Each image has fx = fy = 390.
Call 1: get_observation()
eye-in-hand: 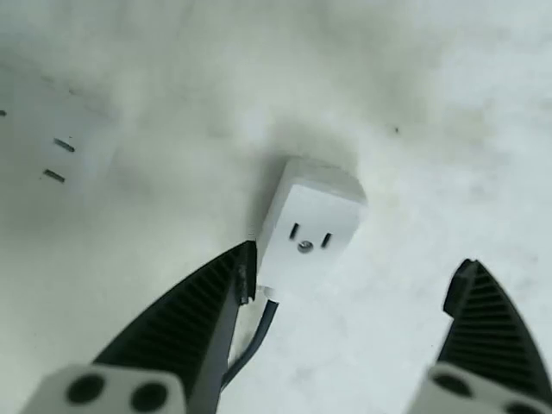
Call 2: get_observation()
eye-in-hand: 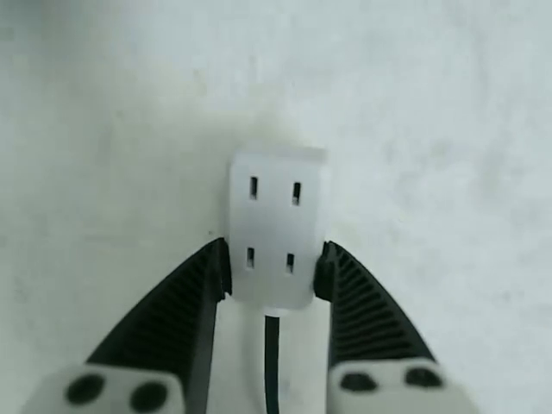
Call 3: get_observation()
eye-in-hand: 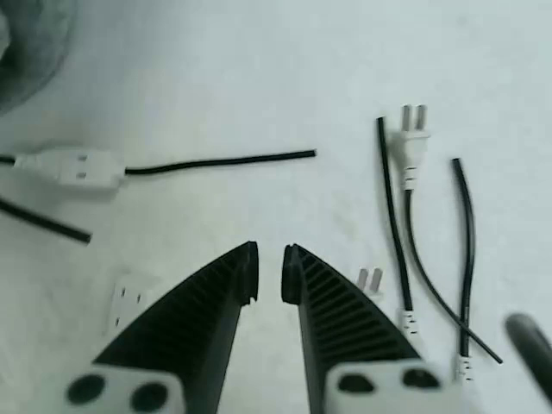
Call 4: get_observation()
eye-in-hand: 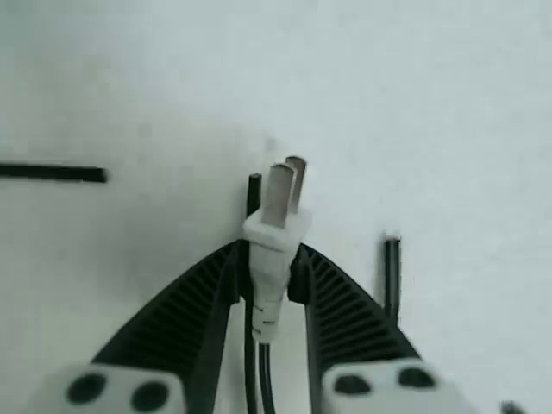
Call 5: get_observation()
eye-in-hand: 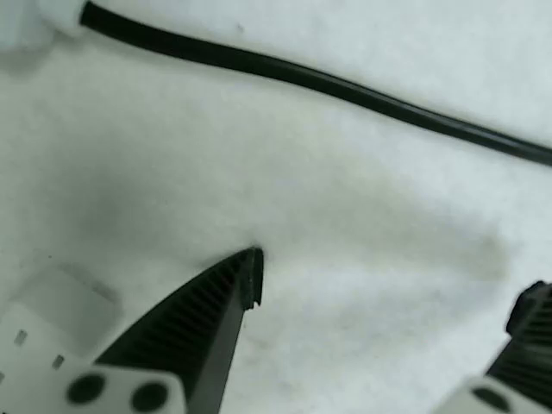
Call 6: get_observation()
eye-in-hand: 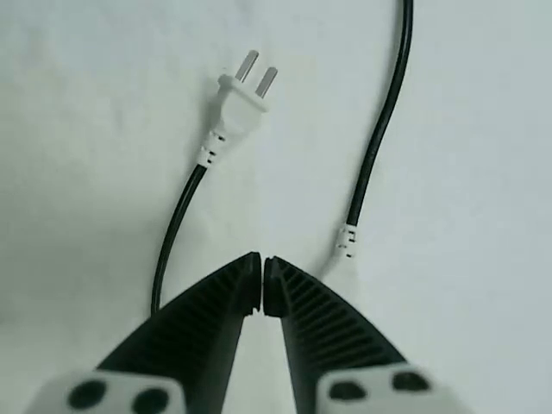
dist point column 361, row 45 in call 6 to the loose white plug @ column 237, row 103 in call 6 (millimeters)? 74 mm.
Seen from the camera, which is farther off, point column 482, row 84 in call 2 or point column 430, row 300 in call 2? Point column 430, row 300 in call 2.
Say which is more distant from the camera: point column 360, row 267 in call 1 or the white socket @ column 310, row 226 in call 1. Point column 360, row 267 in call 1.
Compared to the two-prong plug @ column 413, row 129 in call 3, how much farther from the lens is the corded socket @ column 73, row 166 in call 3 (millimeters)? 44 mm.
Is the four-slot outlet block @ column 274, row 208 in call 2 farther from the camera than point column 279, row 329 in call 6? No.
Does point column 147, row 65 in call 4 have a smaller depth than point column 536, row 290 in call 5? No.
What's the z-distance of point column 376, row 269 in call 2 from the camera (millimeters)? 161 mm.
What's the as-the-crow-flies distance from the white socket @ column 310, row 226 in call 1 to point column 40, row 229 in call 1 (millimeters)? 122 mm.
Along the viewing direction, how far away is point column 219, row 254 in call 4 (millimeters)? 124 mm.
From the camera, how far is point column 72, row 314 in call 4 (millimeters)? 165 mm.
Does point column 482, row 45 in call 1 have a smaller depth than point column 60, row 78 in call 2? Yes.
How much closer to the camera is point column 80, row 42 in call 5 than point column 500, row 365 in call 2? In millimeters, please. 33 mm.
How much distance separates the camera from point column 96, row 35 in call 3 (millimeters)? 290 mm.
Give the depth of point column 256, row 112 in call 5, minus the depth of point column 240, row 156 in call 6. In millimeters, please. -52 mm.
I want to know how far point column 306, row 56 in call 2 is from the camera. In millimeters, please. 143 mm.
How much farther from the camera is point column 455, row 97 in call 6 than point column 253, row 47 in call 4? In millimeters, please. 72 mm.
